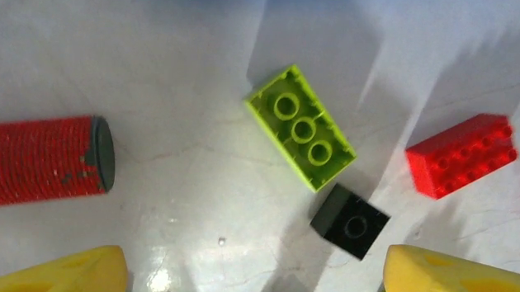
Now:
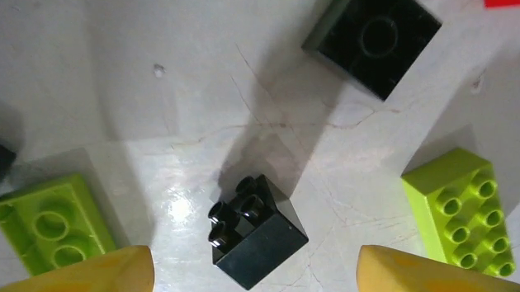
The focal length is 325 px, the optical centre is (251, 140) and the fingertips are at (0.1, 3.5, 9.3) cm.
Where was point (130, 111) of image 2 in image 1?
[202, 267]
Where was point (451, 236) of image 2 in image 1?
out of view
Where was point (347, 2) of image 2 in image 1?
[340, 210]
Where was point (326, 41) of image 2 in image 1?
[327, 232]
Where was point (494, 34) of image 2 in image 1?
[423, 205]
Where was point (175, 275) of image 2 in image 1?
out of view
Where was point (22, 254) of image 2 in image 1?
out of view
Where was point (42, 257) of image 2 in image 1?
out of view
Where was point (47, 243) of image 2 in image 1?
out of view
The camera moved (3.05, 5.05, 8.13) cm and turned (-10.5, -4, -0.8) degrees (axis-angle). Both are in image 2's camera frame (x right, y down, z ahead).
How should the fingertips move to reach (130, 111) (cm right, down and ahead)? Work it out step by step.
In image 1: (202, 267)
Lens distortion: small
Without the rotation = (202, 267) rotated by (10.5, 4, 0.8) degrees = (226, 201)
Shift in x = 226 − 130 = 96 px
Pixels from centre = 226 − 251 = -25 px
Depth = (focal length × move right − pixels from centre × move ahead) / shift = (325 × 3.05 − (-25) × 8.13) / 96 = (991.25 − (-203.25)) / 96 = 1194.5 / 96 = 12.4 cm
Right of the camera = (x − centre x) × depth / focal length = (130 − 251) × 12.4 / 325 = -4.6 cm
Down from the camera = (y − centre y) × depth / focal length = (111 − 140) × 12.4 / 325 = -1.1 cm
From the fingertips = (right, down, depth) − fingertips = (-4.6, -1.1, 12.4) − (0.1, 3.5, 9.3) = (-4.7, -4.6, 3.1) cm
Between the fingers? no
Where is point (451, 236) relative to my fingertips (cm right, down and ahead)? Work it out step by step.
In image 1: out of view, so can't triangulate
Estimated depth ≈ 13.8 cm
Right of the camera = (x − centre x) × depth / focal length = (451 − 251) × 13.8 / 325 = 8.5 cm
Down from the camera = (y − centre y) × depth / focal length = (236 − 140) × 13.8 / 325 = 4.1 cm
From the fingertips = (right, down, depth) − fingertips = (8.5, 4.1, 13.8) − (0.1, 3.5, 9.3) = (8.4, 0.6, 4.5) cm
Between the fingers? no
